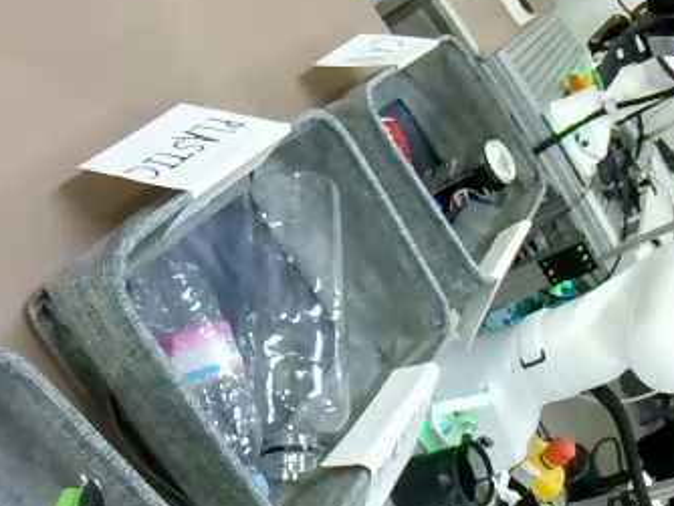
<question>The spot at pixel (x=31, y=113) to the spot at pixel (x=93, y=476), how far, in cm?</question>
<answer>28.3cm.</answer>
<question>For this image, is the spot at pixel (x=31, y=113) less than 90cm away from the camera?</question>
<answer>Yes.</answer>
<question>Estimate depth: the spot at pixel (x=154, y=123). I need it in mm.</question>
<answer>533mm.</answer>
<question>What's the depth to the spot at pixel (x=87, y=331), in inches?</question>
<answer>15.9in.</answer>
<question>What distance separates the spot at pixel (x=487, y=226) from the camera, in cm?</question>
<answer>86.1cm.</answer>
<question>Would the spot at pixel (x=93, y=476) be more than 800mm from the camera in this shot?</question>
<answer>No.</answer>
